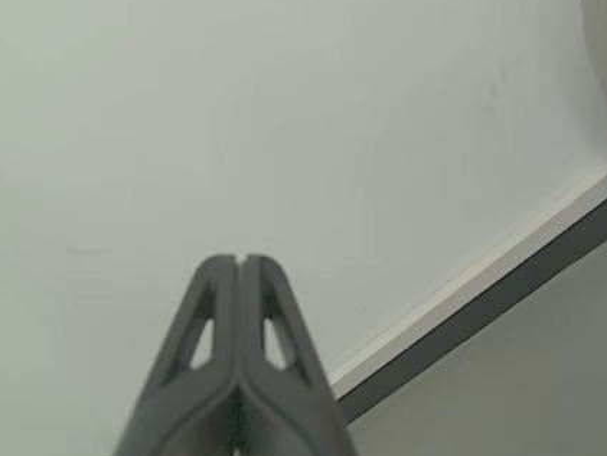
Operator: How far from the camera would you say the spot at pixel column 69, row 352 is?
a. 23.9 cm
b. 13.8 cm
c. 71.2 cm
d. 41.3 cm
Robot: c. 71.2 cm
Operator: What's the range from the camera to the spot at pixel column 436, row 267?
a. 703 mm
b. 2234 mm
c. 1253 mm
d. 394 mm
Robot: a. 703 mm
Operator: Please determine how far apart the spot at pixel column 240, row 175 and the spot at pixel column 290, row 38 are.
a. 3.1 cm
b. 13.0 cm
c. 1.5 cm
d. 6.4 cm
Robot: b. 13.0 cm
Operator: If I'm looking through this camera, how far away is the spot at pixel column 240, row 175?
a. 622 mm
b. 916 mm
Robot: a. 622 mm
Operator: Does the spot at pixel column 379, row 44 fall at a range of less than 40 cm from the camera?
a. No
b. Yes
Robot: a. No
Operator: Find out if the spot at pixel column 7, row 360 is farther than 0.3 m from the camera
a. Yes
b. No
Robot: a. Yes
